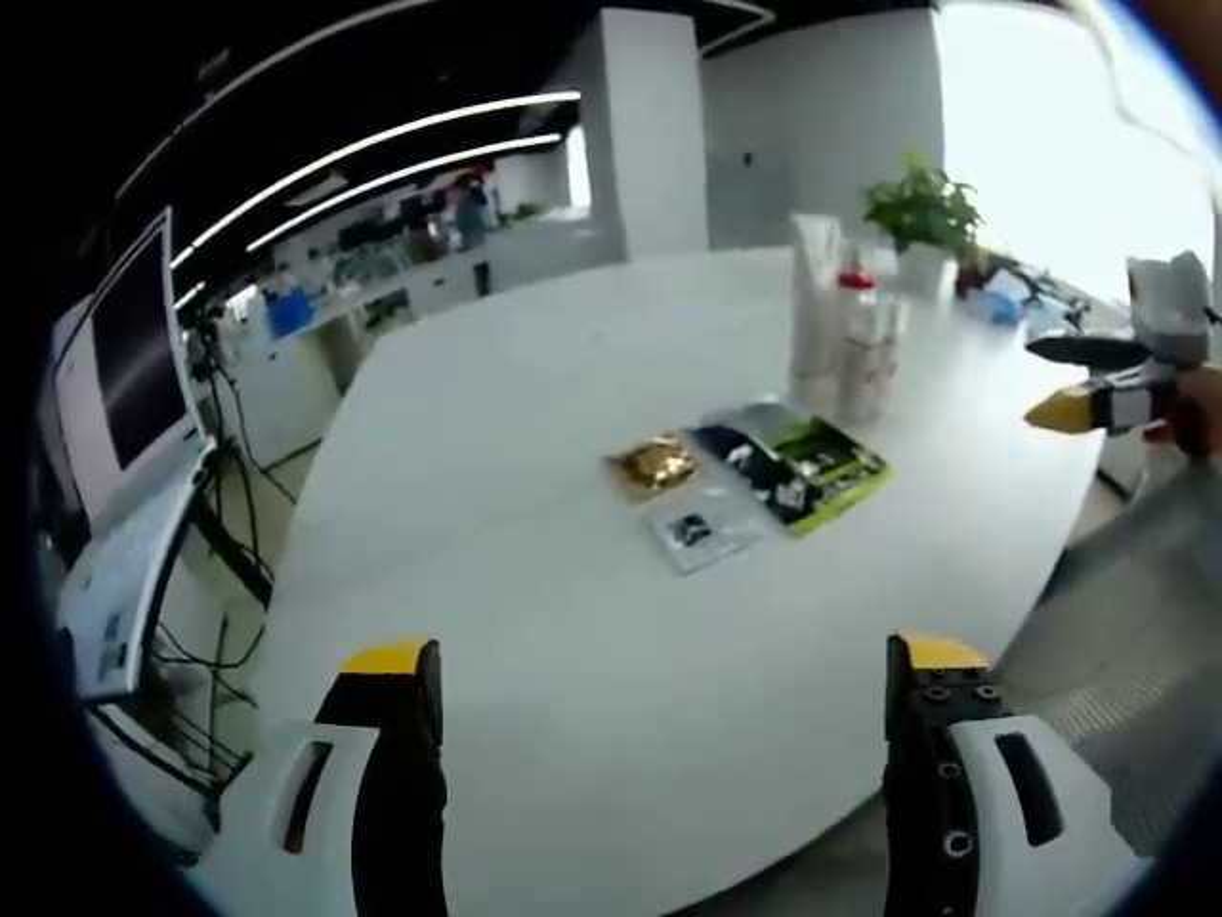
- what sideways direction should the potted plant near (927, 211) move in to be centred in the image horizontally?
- left
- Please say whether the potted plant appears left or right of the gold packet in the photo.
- right
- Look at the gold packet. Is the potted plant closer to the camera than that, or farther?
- farther
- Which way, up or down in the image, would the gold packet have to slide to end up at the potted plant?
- up
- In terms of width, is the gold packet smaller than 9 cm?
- yes
